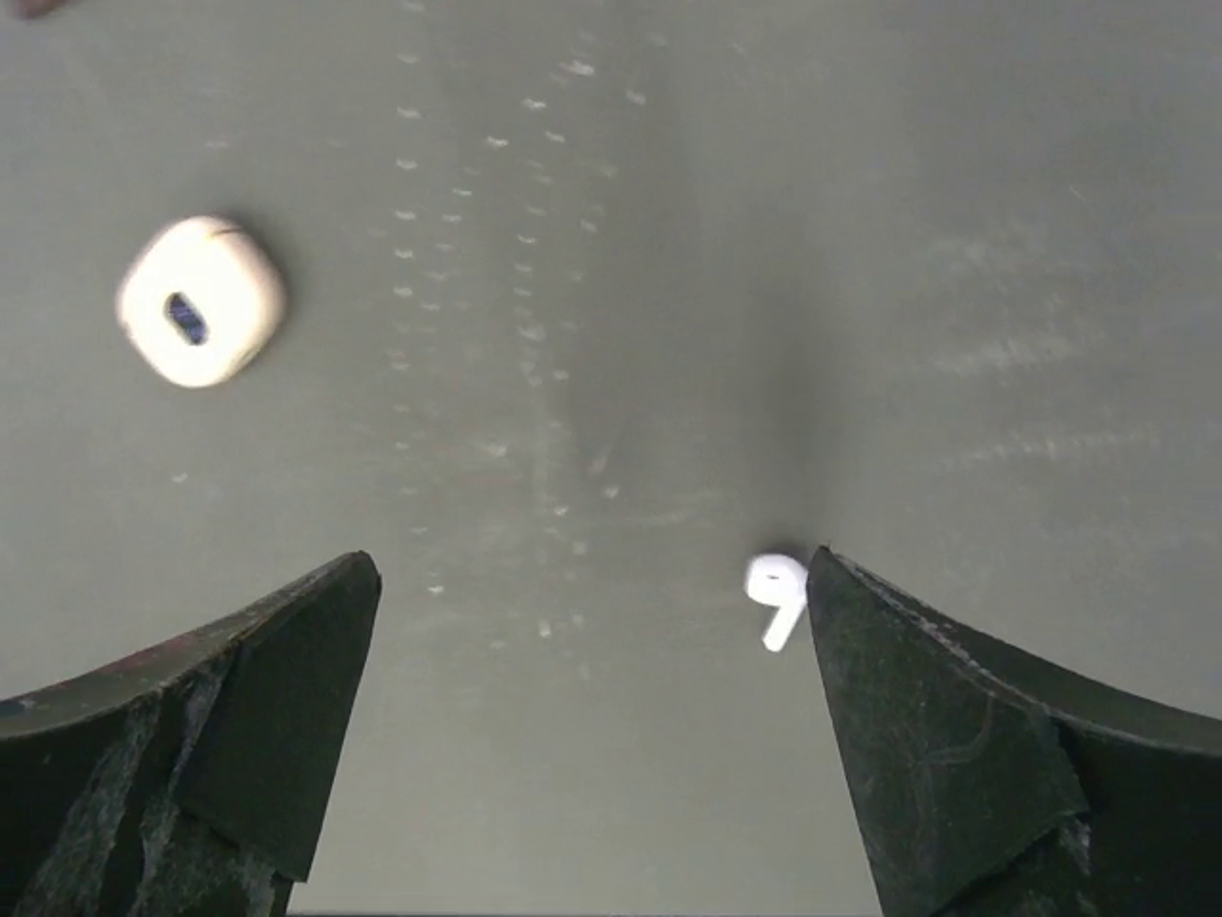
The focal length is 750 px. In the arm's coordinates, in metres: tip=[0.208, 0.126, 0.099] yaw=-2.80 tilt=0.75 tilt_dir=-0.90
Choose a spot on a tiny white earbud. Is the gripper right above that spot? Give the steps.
Tiny white earbud: at (774, 574)
Spot straight below the gripper: (678, 483)
Error right in the image ≈ 0.031 m
Error up in the image ≈ -0.024 m
Image right, in the arm's axes = (cos(yaw), sin(yaw)) = (cos(-2.80), sin(-2.80)) = (-0.942, -0.335)
Image up, in the arm's axes = (-sin(yaw), cos(yaw)) = (0.335, -0.942)
Move = error right * image right + error up * image up = 0.031 * (-0.942, -0.335) + (-0.024) * (0.335, -0.942) = (-0.037, 0.012) m
Target = tip + move = (0.208, 0.126) + (-0.037, 0.012) = (0.171, 0.138) m
Distance to move = sqrt((-0.037)^2 + 0.012^2) = 0.039 m
Lined up (within 0.02 m)? 0.039 >= 0.02, so no
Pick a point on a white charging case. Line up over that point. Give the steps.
White charging case: at (201, 295)
Spot straight below the gripper: (678, 483)
Error right in the image ≈ -0.148 m
Error up in the image ≈ 0.057 m
Image right, in the arm's axes = (cos(yaw), sin(yaw)) = (cos(-2.80), sin(-2.80)) = (-0.942, -0.335)
Image up, in the arm's axes = (-sin(yaw), cos(yaw)) = (0.335, -0.942)
Move = error right * image right + error up * image up = -0.148 * (-0.942, -0.335) + 0.057 * (0.335, -0.942) = (0.159, -0.004) m
Target = tip + move = (0.208, 0.126) + (0.159, -0.004) = (0.367, 0.122) m
Distance to move = sqrt(0.159^2 + (-0.004)^2) = 0.159 m
Lined up before moving (within 0.02 m)? 0.159 >= 0.02, so no
